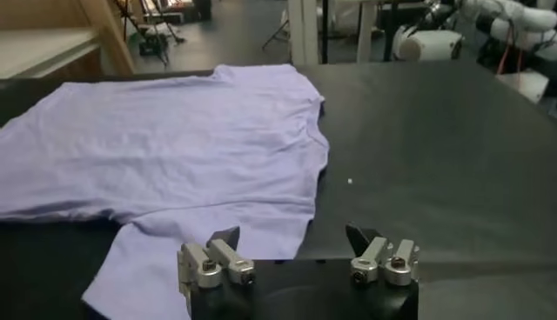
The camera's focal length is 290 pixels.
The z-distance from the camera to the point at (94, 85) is 63 centimetres.
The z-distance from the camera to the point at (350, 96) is 51 centimetres.
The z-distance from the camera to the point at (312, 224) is 29 centimetres.
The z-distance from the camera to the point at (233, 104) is 51 centimetres.
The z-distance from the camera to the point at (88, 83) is 65 centimetres.
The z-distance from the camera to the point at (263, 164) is 37 centimetres.
